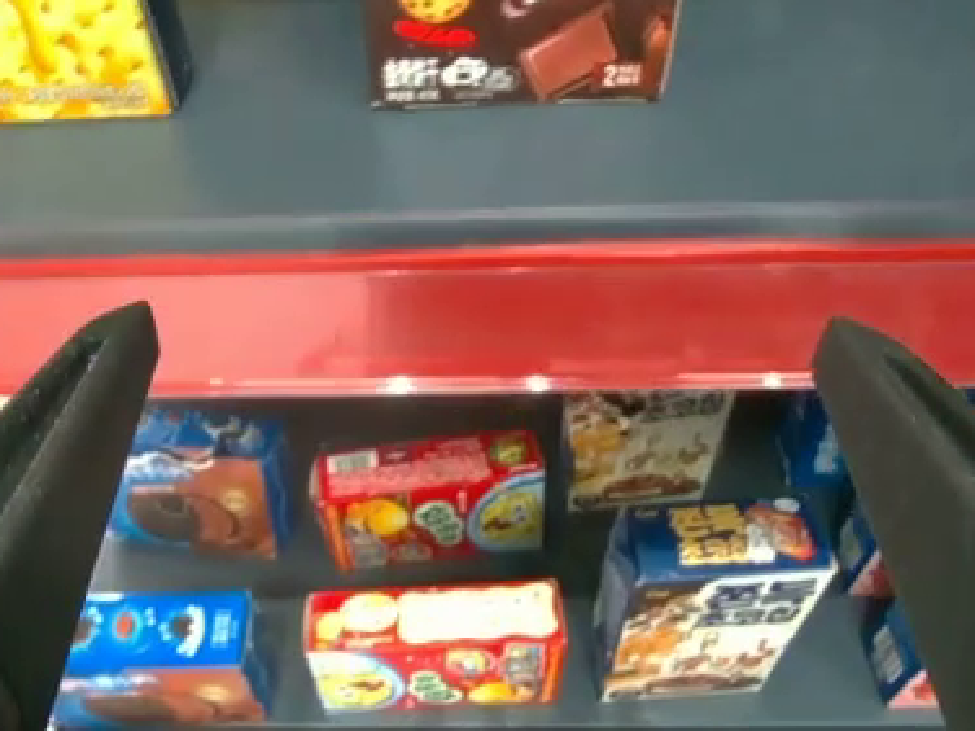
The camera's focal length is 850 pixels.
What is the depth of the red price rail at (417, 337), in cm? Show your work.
Physical size: about 4.0 cm
Opposite edges: (416, 250), (418, 389)
Size in the image = sqrt((418 - 416)^2 + (389 - 250)^2) = 139 px
Distance = focal length * physical size / size in the image = 850 * 4.0 / 139 = 24.5 cm
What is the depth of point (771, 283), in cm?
22.8
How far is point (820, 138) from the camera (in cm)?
25.5
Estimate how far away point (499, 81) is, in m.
0.261
